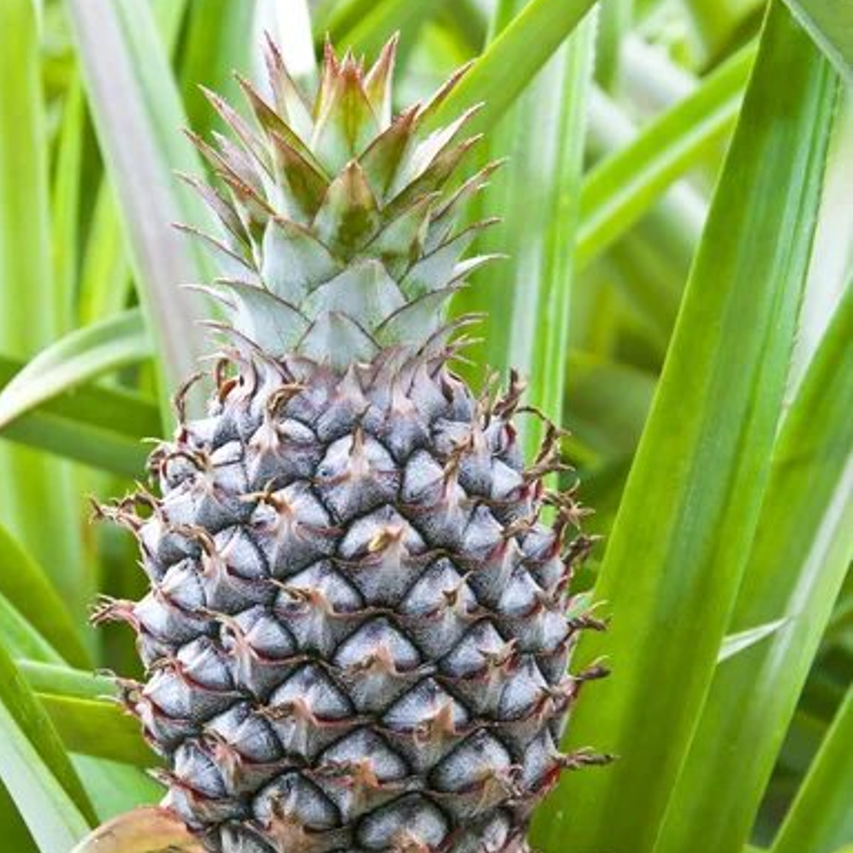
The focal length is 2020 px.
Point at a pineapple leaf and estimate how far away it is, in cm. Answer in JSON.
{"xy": [687, 498], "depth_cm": 60.1}
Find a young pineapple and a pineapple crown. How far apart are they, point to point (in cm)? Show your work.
Young pineapple: at (352, 527), depth ≈ 51.5 cm
Pineapple crown: at (338, 214), depth ≈ 51.8 cm
Gap in the image plane ≈ 8.0 cm
Depth gap = 51.8 - 51.5 = 0.3 cm
Straight-line distance = sqrt(gap in the image plane^2 + depth gap^2) = sqrt(8.0^2 + 0.3^2) = 8.0 cm
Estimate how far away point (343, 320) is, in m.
0.52
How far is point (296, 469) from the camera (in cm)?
52.1
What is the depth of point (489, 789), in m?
0.52
